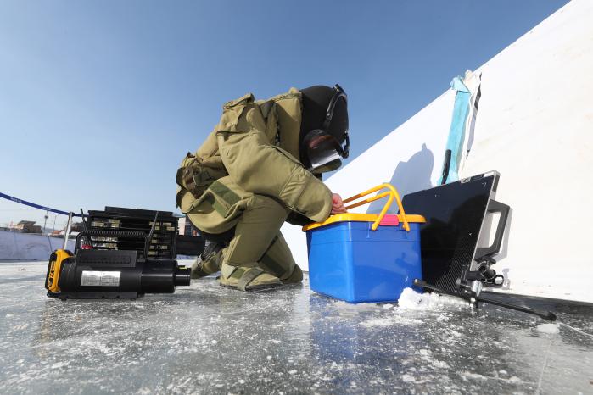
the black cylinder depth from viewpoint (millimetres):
1018
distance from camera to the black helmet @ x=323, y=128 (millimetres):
1568
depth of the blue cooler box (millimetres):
1048
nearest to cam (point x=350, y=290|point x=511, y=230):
point x=350, y=290
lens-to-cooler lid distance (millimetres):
1054
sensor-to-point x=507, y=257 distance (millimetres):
1194
